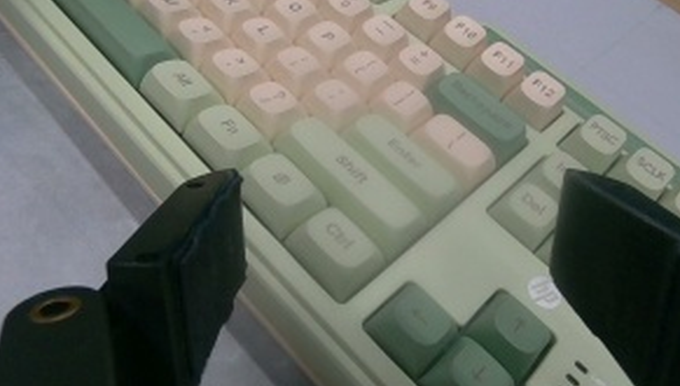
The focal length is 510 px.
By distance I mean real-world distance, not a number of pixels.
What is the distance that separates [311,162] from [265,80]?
3.8cm

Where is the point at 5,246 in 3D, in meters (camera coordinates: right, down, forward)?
(-0.092, 0.015, 0.143)

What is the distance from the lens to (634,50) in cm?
30.4

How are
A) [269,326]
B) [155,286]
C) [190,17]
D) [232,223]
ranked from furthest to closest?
1. [190,17]
2. [269,326]
3. [232,223]
4. [155,286]

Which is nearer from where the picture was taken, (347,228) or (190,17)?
(347,228)

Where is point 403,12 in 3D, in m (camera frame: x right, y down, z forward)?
(0.026, -0.073, 0.204)

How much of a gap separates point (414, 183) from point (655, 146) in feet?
0.359

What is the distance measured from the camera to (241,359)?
5.48 inches

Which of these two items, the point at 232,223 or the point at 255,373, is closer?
the point at 232,223

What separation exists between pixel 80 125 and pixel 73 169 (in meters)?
0.019

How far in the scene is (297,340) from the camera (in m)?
0.132

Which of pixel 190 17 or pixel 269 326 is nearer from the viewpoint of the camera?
pixel 269 326

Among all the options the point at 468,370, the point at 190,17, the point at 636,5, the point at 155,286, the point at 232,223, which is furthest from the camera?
the point at 636,5

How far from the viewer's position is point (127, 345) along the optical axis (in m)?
0.069

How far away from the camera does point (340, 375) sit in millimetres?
124

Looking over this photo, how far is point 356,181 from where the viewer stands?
14.7 cm

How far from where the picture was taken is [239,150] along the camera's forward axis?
0.145 meters

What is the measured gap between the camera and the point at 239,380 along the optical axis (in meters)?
0.136

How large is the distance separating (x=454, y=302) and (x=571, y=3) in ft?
0.881

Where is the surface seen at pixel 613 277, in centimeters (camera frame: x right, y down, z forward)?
(4.4, 1.4, 8.1)

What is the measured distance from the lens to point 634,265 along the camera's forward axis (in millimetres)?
76

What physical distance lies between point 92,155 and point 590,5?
314mm

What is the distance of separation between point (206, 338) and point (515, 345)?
0.082 metres
